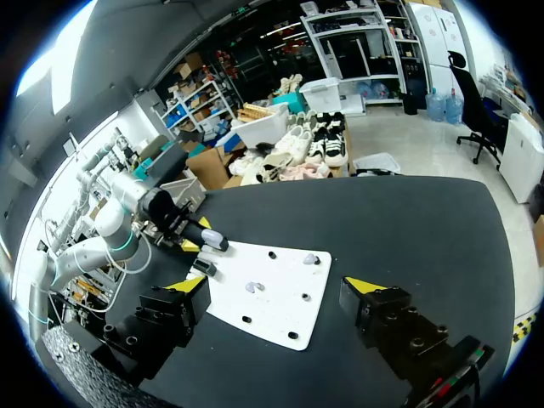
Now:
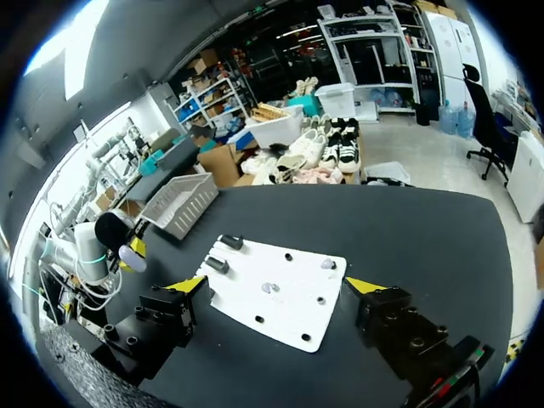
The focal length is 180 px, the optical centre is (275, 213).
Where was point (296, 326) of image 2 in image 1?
[282, 325]
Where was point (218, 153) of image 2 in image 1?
[206, 157]
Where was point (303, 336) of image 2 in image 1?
[290, 334]
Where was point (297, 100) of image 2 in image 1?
[281, 98]
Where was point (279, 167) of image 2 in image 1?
[265, 166]
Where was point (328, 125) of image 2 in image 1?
[314, 120]
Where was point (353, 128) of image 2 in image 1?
[338, 122]
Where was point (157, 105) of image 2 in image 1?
[145, 113]
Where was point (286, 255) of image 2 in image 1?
[270, 253]
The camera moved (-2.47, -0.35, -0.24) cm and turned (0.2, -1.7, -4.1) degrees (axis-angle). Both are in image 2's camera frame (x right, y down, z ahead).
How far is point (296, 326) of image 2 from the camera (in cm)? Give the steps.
Same point in image 1: (282, 325)
Lens distortion: too large to triangulate
Depth by eye: about 22.4 cm
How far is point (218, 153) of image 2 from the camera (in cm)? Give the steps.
Same point in image 1: (206, 157)
Lens distortion: too large to triangulate
Depth by eye: about 159.4 cm
